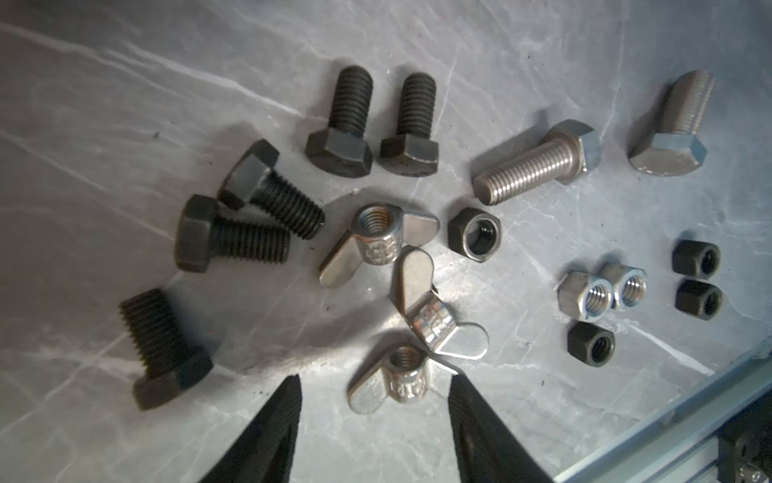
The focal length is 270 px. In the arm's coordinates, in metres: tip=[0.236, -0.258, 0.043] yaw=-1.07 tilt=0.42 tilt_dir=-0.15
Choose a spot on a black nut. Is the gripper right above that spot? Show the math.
Black nut: pixel (591, 341)
Spot straight below the gripper: (355, 345)
Error right in the picture ≈ 0.128 m
Error up in the picture ≈ -0.010 m
Picture right, in the arm's axes = (cos(yaw), sin(yaw)) = (cos(-1.07), sin(-1.07)) = (0.480, -0.877)
Picture up, in the arm's axes = (-sin(yaw), cos(yaw)) = (0.877, 0.480)
Move = error right × picture right + error up × picture up = 0.128 × (0.480, -0.877) + (-0.010) × (0.877, 0.480) = (0.053, -0.117) m
Goal = tip + move = (0.236, -0.258) + (0.053, -0.117) = (0.289, -0.375) m
Length of the move = √(0.053² + (-0.117)²) = 0.128 m
Lined up (within 0.02 m)? 0.128 ≥ 0.02, so no
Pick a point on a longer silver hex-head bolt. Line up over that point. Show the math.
Longer silver hex-head bolt: pixel (567, 155)
Spot straight below the gripper: (355, 345)
Error right in the picture ≈ 0.089 m
Error up in the picture ≈ 0.080 m
Picture right, in the arm's axes = (cos(yaw), sin(yaw)) = (cos(-1.07), sin(-1.07)) = (0.480, -0.877)
Picture up, in the arm's axes = (-sin(yaw), cos(yaw)) = (0.877, 0.480)
Move = error right × picture right + error up × picture up = 0.089 × (0.480, -0.877) + 0.080 × (0.877, 0.480) = (0.113, -0.040) m
Goal = tip + move = (0.236, -0.258) + (0.113, -0.040) = (0.349, -0.298) m
Length of the move = √(0.113² + (-0.040)²) = 0.120 m
Lined up before the move (within 0.02 m)? 0.120 ≥ 0.02, so no
